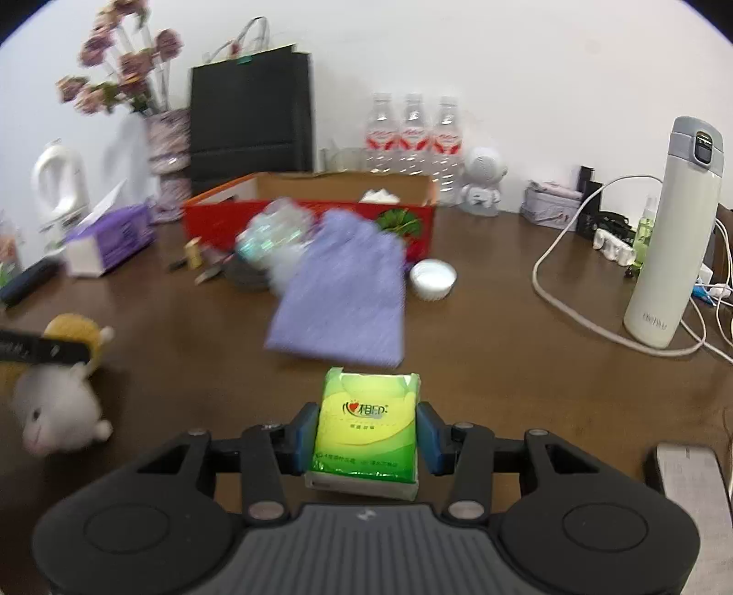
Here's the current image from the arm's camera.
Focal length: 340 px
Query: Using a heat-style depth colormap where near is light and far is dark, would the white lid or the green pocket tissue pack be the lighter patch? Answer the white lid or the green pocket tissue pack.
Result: The green pocket tissue pack.
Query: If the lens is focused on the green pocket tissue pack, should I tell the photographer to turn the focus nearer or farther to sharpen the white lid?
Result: Farther.
